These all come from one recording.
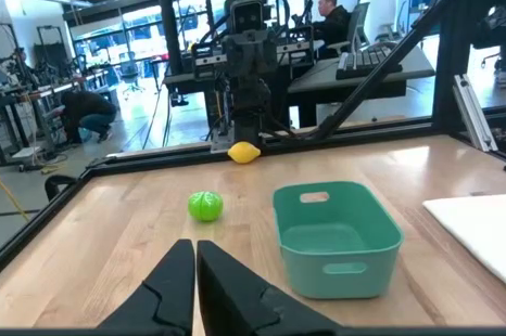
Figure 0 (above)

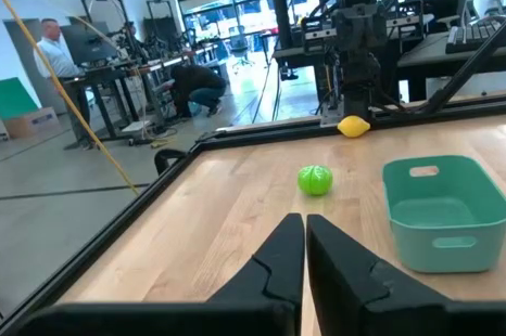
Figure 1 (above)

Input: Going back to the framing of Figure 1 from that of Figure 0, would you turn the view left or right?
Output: left
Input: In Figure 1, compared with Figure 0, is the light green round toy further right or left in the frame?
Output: right
